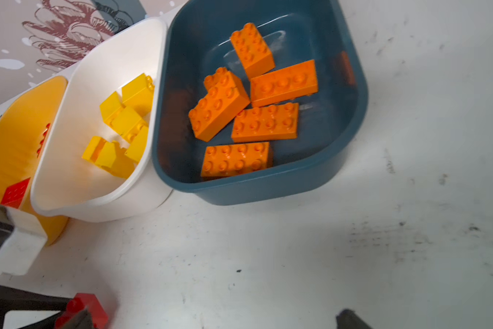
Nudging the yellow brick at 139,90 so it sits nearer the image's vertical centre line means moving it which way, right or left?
right
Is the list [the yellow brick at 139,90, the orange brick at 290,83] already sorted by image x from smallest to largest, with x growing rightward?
yes
